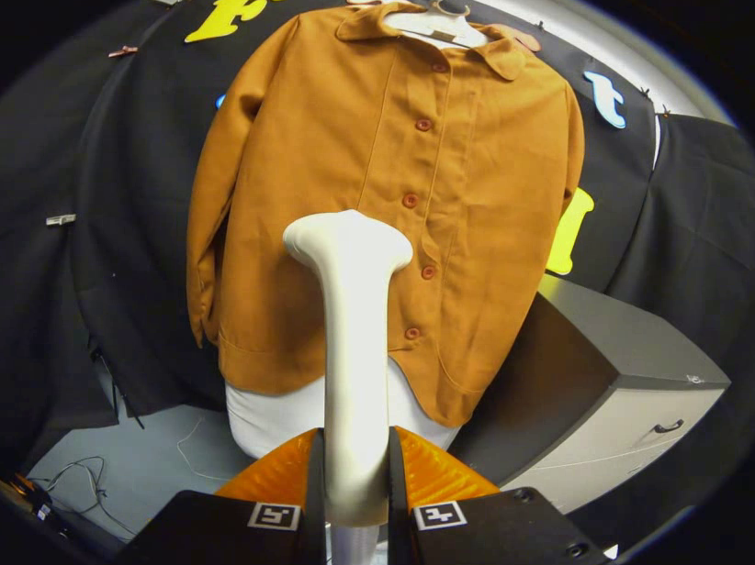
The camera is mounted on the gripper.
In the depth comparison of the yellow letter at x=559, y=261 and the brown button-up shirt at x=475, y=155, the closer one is the brown button-up shirt.
